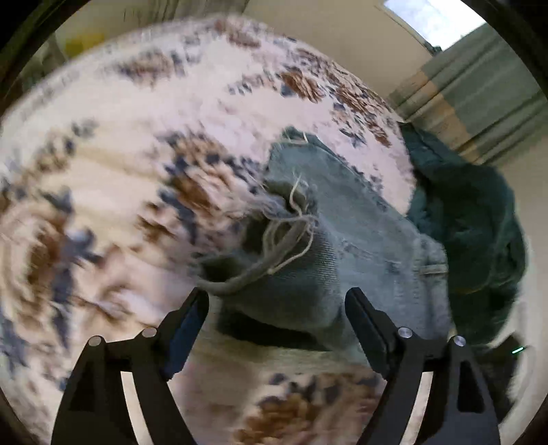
<question>If I'm looking through this camera, how far away is the floral bedspread at <113, 164>, in cm?</question>
<answer>14.9</answer>
<question>Kindly provide the distance between the spot at <398, 104> and the floral bedspread at <113, 164>. [cm]</question>
<answer>94.9</answer>
<question>Give the depth of the spot at <276, 335> relative to the camera. [cm]</question>
<answer>15.8</answer>
<question>whether the spot at <209, 134> is farther from the viewer than the spot at <196, 268></question>
<answer>Yes</answer>
<question>Please give distance of the spot at <151, 203> from the spot at <196, 268>. [cm]</question>
<answer>7.0</answer>
